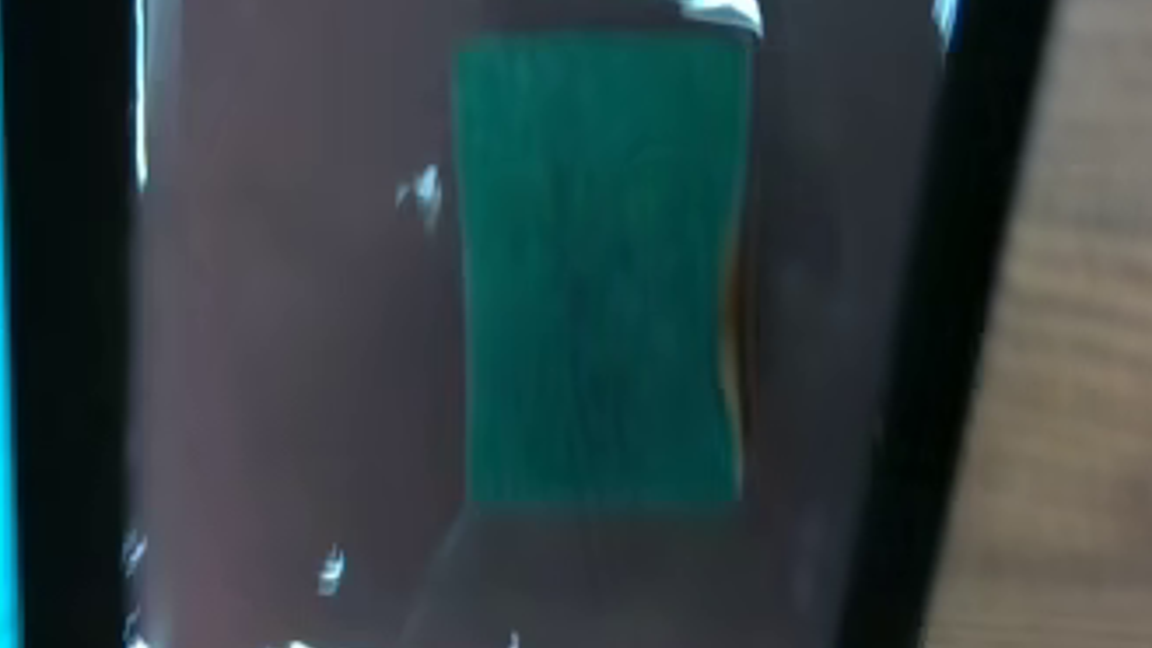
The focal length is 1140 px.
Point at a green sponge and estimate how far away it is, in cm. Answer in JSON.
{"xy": [600, 113], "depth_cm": 20.9}
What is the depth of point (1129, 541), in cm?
24.6
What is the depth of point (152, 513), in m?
0.276
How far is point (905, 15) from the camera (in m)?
0.223
